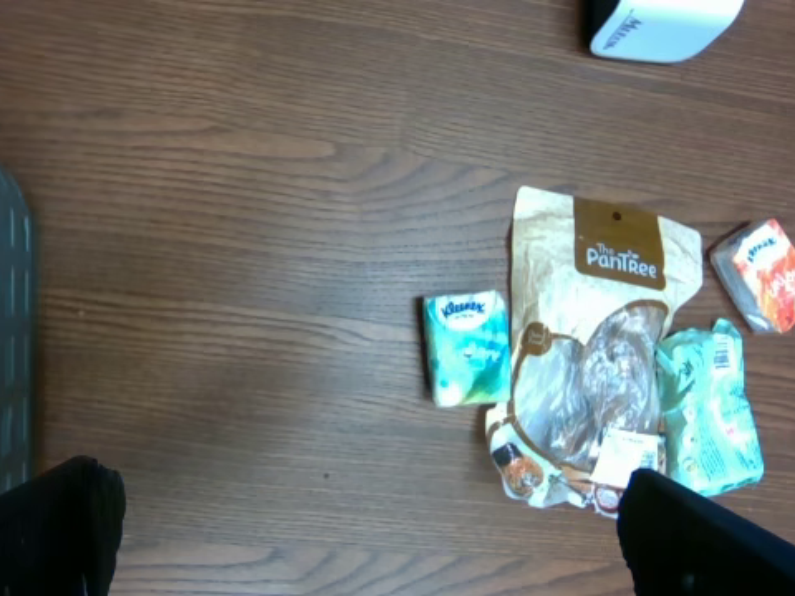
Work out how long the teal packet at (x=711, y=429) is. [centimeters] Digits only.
11.9

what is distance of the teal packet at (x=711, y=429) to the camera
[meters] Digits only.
0.392

